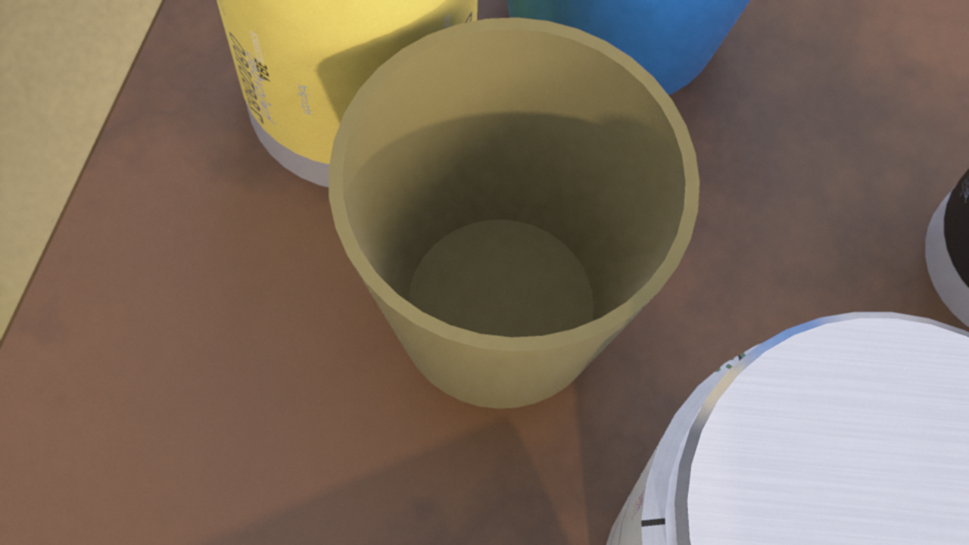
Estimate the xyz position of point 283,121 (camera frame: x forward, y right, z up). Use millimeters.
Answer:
(344, -52, 39)

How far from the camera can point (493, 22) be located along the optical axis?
299mm

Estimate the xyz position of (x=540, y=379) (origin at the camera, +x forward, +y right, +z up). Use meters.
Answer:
(0.309, 0.013, -0.025)

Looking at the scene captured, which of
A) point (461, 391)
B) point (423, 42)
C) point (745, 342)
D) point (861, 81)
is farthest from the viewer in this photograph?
point (861, 81)

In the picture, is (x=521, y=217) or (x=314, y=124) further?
(x=521, y=217)

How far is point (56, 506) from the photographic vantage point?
33.6cm

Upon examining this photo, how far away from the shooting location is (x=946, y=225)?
35.3cm

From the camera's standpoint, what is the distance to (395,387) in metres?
0.35

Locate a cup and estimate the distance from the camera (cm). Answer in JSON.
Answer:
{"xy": [512, 202], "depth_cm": 35.7}

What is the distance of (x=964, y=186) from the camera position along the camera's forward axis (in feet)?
1.13

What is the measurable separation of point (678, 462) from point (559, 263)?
0.12 meters

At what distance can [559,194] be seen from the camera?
0.35m

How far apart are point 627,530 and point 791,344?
2.24 inches

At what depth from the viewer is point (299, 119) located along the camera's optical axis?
0.34 m

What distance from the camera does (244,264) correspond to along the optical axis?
14.25 inches

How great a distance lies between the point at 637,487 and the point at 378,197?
92 mm

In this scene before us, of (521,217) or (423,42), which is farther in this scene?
(521,217)

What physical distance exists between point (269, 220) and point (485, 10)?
0.300 ft
